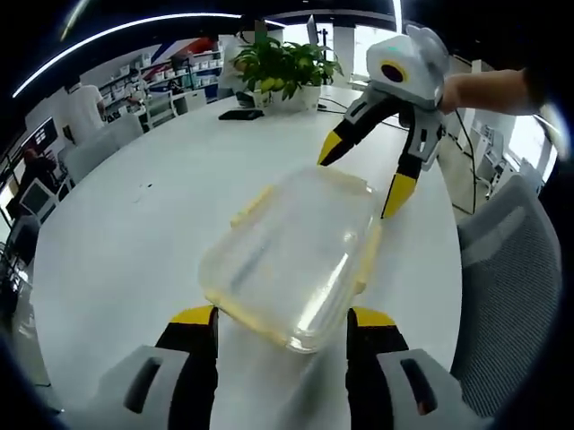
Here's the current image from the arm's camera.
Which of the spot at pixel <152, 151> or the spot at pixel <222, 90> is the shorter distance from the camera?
the spot at pixel <152, 151>
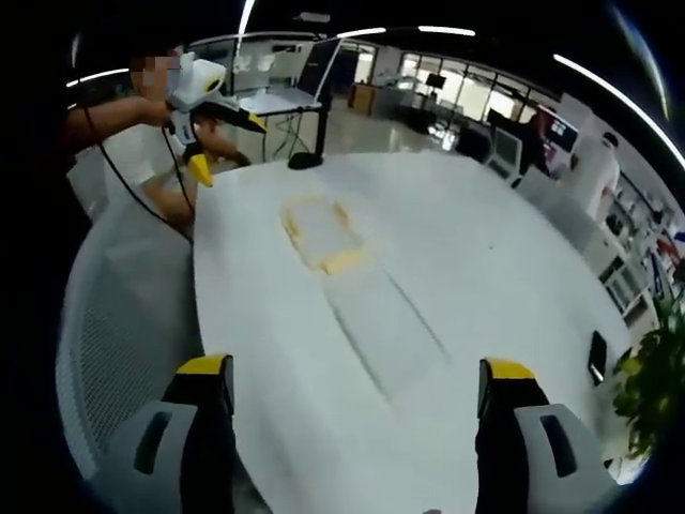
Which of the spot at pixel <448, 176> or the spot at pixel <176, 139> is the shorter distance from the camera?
the spot at pixel <176, 139>
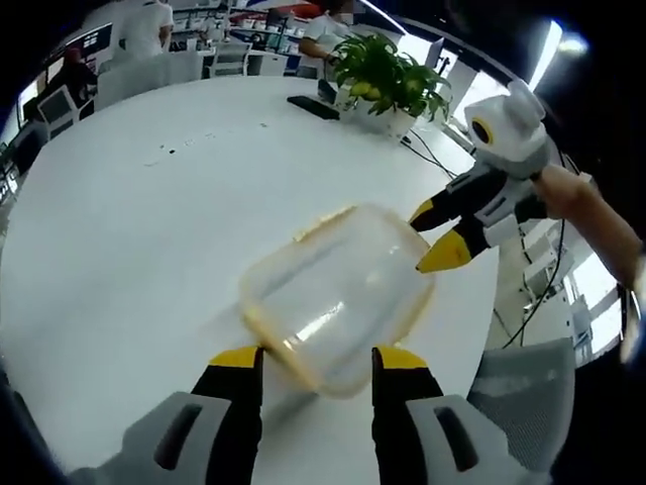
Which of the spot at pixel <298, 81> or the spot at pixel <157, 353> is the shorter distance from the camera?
the spot at pixel <157, 353>
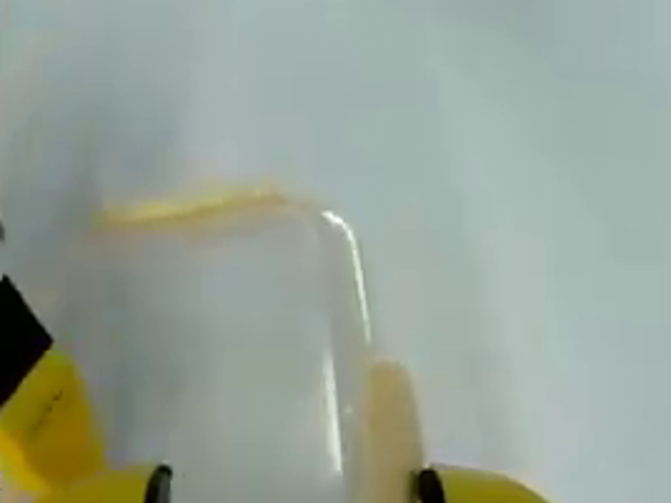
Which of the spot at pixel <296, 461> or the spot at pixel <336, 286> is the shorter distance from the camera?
the spot at pixel <296, 461>
